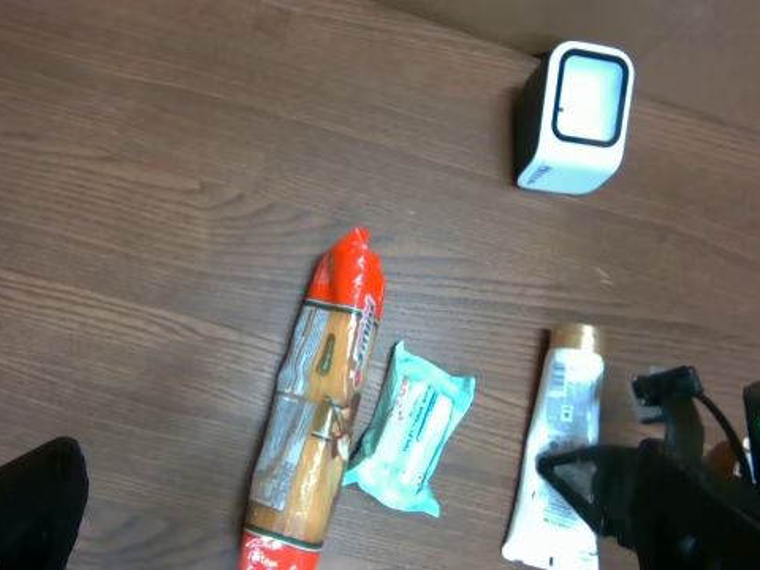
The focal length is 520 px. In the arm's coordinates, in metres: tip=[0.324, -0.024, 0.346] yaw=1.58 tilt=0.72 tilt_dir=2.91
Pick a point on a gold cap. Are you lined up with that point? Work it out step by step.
Gold cap: pixel (573, 334)
Where the gripper would land, going straight down: (257, 424)
Error right in the image ≈ 0.286 m
Error up in the image ≈ 0.083 m
Image right, in the arm's axes = (cos(yaw), sin(yaw)) = (cos(1.58), sin(1.58)) = (-0.009, 1.000)
Image up, in the arm's axes = (-sin(yaw), cos(yaw)) = (-1.000, -0.009)
Move = error right × image right + error up × image up = 0.286 × (-0.009, 1.000) + 0.083 × (-1.000, -0.009) = (-0.086, 0.285) m
New position = tip + move = (0.324, -0.024) + (-0.086, 0.285) = (0.238, 0.261) m
Length of the move = √((-0.086)² + 0.285²) = 0.298 m
Lined up (within 0.02 m)? 0.298 ≥ 0.02, so no
